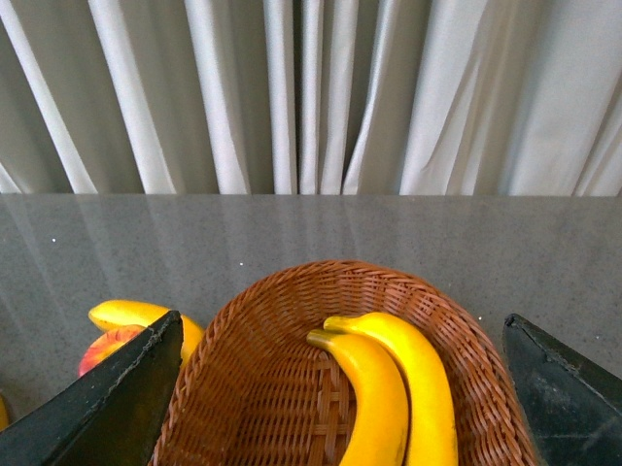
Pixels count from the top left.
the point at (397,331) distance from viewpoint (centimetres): 34
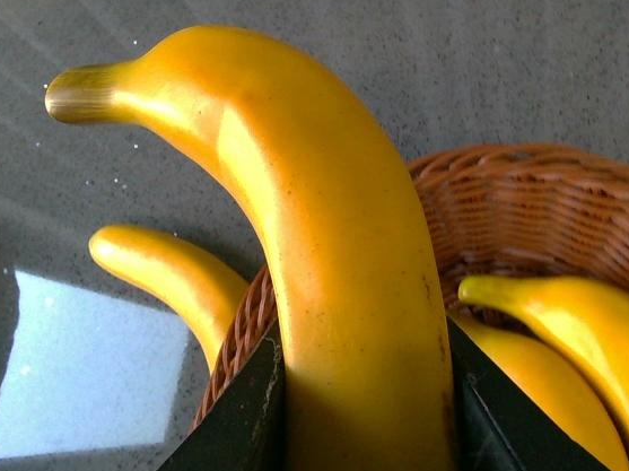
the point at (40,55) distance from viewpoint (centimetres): 47
